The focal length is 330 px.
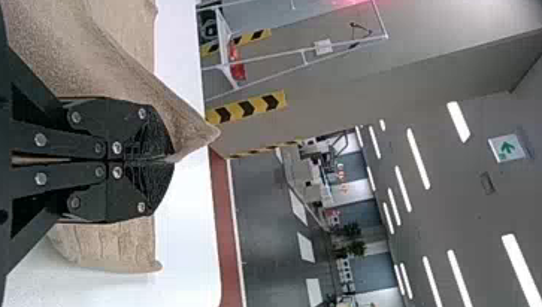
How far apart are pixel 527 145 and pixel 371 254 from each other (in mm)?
12529

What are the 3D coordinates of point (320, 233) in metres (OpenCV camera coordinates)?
(1.640, 2.646, 10.642)

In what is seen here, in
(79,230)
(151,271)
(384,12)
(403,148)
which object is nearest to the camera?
(79,230)

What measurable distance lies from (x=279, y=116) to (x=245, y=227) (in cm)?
144.2

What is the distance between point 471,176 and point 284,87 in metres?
3.04

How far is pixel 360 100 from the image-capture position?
254.2 centimetres

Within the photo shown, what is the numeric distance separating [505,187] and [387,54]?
211.2 centimetres

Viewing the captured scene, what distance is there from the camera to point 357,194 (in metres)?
14.01

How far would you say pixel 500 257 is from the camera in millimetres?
3664

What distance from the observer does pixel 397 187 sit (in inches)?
354.05

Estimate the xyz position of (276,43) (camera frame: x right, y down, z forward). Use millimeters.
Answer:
(50, -871, 2584)

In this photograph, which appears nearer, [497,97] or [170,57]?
[170,57]

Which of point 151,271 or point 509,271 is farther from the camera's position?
point 509,271

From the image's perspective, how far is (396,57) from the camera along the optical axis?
2.25 metres

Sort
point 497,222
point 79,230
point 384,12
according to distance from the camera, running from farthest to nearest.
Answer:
point 497,222, point 384,12, point 79,230

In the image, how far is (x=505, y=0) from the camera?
218.2 cm

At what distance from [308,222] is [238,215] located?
5495mm

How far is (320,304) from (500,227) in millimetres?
4630

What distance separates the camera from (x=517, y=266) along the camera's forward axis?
3288 millimetres

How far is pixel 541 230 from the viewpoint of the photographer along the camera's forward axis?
277.0cm

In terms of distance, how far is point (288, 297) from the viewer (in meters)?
4.58

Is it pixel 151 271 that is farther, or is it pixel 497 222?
pixel 497 222

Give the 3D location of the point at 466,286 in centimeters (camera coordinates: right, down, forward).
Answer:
(320.0, 218.7, 511.1)
